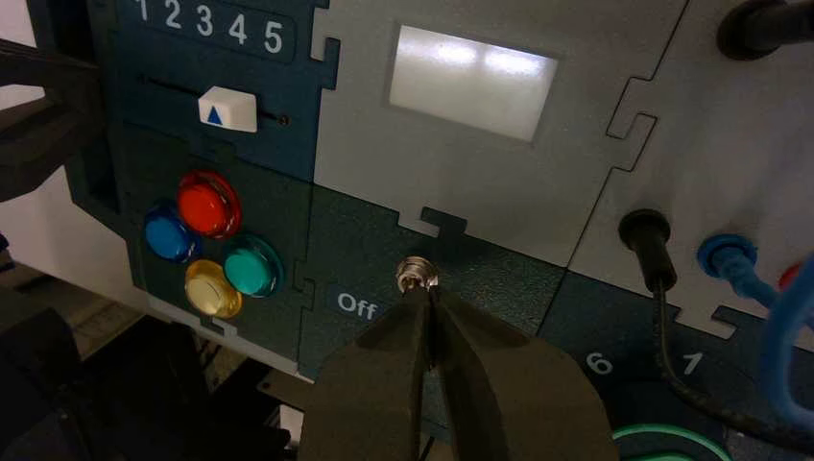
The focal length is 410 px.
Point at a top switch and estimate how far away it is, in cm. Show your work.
Location: (418, 274)
Edge pixels: (395, 277), (435, 269)
Apparent size = sqrt((435 - 395)**2 + (277 - 269)**2) = 41 px
Actual size ~ 1.6 cm
Depth = focal length * actual size / apparent size = 410 * 1.6 / 41 = 16.0 cm
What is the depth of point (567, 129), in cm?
12.4
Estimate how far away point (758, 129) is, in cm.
10.7
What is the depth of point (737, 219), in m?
0.117
